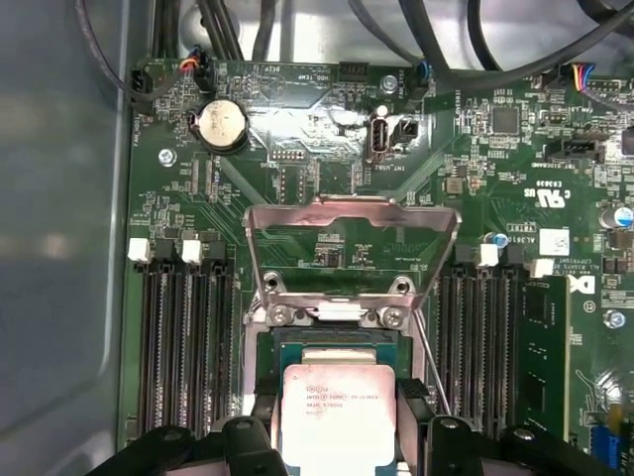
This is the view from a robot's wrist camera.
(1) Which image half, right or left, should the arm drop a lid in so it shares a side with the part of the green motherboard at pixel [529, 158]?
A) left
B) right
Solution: B
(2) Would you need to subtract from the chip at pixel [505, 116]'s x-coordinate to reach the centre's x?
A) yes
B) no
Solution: A
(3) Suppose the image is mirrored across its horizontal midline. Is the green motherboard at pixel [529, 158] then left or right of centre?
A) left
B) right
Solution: B
